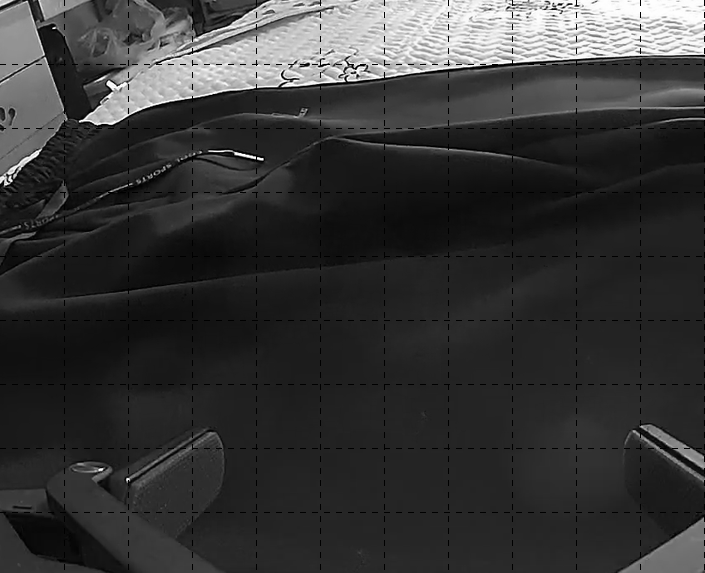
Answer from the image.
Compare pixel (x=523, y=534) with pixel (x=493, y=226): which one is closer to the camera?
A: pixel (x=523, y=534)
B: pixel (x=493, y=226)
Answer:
A
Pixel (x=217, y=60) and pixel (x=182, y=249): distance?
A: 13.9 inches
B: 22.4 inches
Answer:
B
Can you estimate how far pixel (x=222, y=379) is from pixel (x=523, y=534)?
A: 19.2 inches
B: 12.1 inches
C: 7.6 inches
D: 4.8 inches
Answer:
D
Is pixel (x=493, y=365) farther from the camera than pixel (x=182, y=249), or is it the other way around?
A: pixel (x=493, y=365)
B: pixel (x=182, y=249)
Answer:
B
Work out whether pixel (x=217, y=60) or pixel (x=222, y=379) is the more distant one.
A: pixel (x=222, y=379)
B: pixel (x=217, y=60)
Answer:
B
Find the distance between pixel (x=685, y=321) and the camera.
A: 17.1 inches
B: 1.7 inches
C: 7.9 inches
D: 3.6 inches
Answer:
C
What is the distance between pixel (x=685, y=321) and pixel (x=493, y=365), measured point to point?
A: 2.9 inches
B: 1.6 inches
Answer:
A
